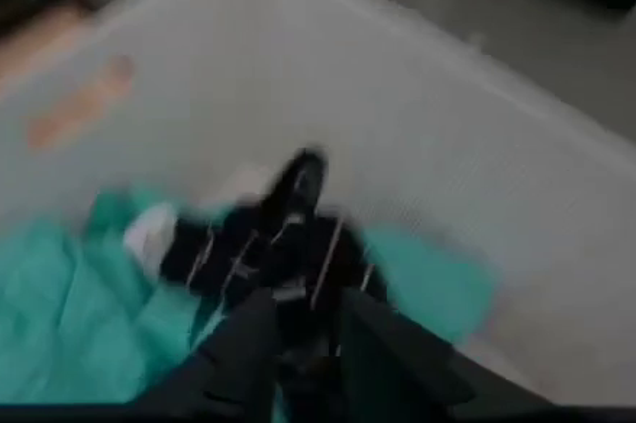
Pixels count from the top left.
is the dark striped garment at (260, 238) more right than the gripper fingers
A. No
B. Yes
A
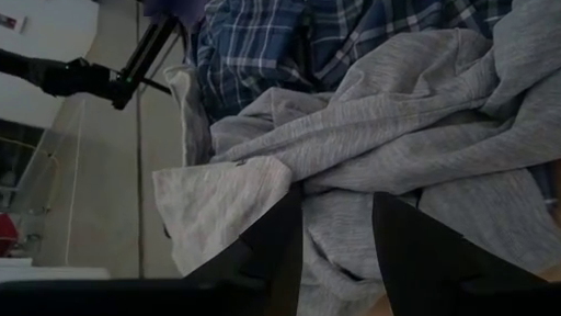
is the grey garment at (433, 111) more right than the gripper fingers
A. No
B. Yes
B
